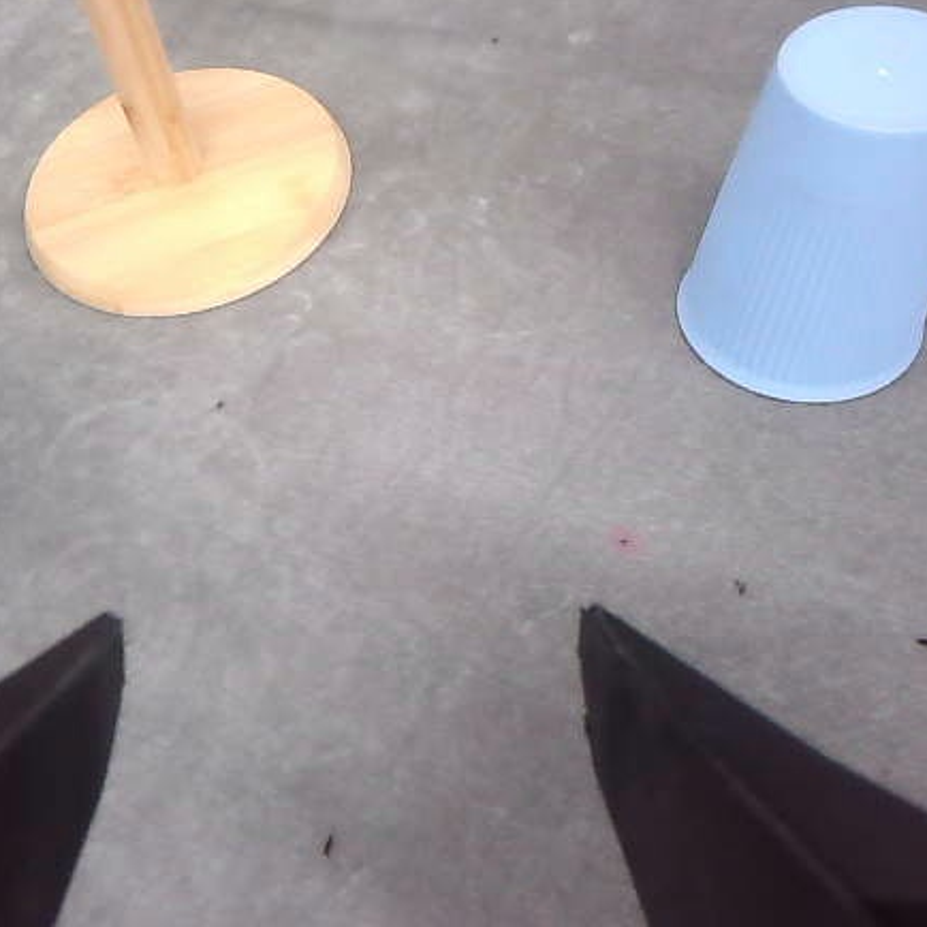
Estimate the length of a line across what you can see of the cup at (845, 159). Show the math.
Physical size ≈ 12.6 cm
Endpoints: (777, 396), (890, 7)
Size in pixels = √((890 − 777)² + (396 − 7)²) = 405 px
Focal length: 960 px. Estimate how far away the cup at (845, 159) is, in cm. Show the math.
Distance = focal length × physical size ÷ size in pixels = 960 × 12.6 ÷ 405 = 29.9 cm
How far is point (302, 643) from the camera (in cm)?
31.5
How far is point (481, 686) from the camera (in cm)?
30.0
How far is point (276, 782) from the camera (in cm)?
29.2
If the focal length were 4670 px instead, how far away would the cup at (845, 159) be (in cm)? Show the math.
Distance = focal length × physical size ÷ size in pixels = 4670 × 12.6 ÷ 405 = 145.3 cm
